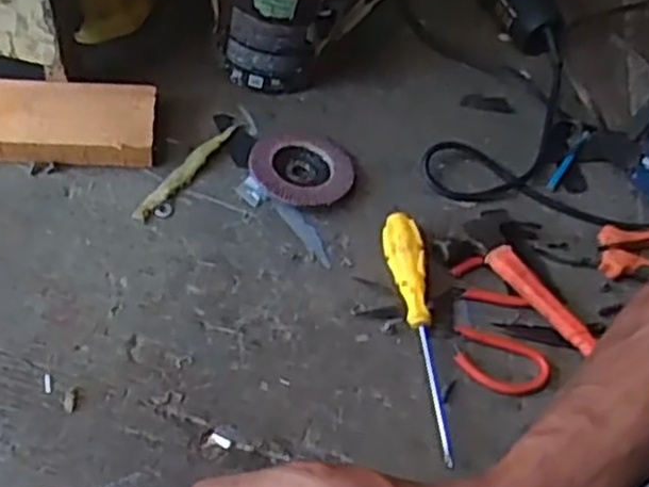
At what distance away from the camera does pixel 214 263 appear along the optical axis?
0.694m

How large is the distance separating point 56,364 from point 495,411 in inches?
14.09

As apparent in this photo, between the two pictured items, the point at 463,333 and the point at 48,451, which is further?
the point at 463,333

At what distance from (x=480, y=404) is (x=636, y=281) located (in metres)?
0.207

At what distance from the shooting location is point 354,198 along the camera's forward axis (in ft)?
2.476

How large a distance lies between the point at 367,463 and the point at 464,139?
349mm

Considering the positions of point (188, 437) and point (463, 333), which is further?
point (463, 333)

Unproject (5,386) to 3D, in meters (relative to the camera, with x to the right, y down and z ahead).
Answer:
(-0.252, 0.113, 0.597)

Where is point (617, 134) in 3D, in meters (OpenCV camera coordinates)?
(0.283, -0.107, 0.834)

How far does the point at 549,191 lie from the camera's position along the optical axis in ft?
2.662

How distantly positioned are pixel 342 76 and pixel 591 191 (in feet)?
0.879

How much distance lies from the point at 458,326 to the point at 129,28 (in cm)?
44.1

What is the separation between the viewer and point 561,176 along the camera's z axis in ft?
2.708

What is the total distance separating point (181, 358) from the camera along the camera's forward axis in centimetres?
63.9

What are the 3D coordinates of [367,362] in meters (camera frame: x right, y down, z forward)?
(0.033, 0.099, 0.674)

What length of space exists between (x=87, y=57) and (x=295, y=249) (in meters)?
0.286

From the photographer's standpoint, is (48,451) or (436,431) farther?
(436,431)

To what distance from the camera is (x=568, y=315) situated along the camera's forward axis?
70.8cm

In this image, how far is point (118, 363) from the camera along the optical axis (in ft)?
2.060

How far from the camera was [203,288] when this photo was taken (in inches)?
26.71

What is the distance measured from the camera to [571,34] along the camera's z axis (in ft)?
2.944
